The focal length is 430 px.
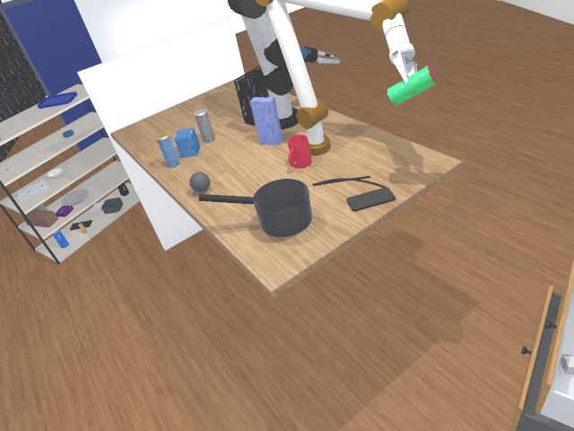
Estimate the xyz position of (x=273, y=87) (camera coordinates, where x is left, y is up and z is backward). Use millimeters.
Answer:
(55, 504, -1678)

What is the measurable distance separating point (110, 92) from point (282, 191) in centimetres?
115.1

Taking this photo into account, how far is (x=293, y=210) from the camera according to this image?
121.3cm

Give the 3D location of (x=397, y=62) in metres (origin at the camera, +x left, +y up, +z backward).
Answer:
(-0.305, 0.421, -1.172)

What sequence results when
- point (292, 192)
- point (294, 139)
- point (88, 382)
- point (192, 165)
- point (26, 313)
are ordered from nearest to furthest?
point (292, 192), point (294, 139), point (192, 165), point (88, 382), point (26, 313)

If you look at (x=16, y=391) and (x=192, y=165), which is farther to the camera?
(x=16, y=391)

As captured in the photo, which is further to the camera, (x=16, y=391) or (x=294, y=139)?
(x=16, y=391)

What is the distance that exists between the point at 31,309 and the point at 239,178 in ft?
5.38

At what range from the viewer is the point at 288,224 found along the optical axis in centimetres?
123.9

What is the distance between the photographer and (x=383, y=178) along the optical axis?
1.41 metres

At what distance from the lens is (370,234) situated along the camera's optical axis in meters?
2.37

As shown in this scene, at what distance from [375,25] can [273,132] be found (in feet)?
1.86

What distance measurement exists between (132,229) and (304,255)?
1929 mm

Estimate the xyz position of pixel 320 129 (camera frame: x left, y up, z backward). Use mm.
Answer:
(-123, 313, -1555)

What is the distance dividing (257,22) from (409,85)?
2.174 ft

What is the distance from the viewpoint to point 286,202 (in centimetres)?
139.0

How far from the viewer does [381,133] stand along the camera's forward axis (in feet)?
5.36

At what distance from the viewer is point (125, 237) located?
2.75 m

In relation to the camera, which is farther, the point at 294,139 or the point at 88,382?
the point at 88,382

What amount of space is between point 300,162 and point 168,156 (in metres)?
0.54

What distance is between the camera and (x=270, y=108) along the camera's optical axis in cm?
160.5

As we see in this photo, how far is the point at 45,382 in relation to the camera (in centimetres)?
198.3

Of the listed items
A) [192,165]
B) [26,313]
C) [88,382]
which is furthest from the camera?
[26,313]
